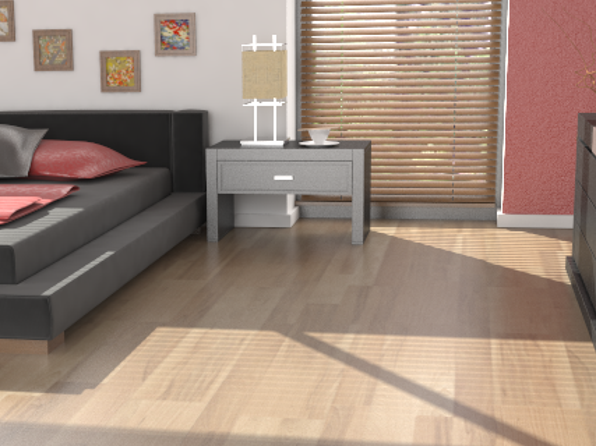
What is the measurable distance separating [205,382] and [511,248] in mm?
2336

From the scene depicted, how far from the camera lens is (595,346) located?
3.74 m

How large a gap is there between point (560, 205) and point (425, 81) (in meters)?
0.87

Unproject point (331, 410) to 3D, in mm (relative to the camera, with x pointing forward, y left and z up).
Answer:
(3151, -84, -477)

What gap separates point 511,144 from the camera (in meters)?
5.89

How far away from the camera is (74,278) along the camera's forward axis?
12.7ft

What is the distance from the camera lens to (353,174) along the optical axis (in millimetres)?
5464

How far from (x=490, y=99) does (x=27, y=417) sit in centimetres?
353

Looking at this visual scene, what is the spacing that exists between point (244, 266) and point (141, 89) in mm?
1379

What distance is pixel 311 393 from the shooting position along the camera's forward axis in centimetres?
329

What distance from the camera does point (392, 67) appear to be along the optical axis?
6090 mm

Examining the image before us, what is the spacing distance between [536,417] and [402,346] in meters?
0.73

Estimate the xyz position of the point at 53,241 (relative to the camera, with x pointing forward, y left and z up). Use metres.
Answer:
(4.14, 0.83, -0.06)

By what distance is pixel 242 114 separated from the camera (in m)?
5.94

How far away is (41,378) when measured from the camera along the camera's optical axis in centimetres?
342

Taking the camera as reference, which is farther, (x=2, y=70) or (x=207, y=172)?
(x=2, y=70)

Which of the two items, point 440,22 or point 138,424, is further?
point 440,22

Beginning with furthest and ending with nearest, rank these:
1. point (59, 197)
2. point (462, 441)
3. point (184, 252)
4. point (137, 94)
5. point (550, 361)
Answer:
point (137, 94), point (184, 252), point (59, 197), point (550, 361), point (462, 441)

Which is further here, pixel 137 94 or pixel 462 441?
pixel 137 94

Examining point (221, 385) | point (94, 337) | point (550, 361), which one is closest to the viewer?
point (221, 385)

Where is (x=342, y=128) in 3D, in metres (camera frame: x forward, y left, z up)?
(6.16, -0.21, 0.46)

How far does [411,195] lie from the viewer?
6185mm

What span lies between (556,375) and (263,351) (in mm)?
843
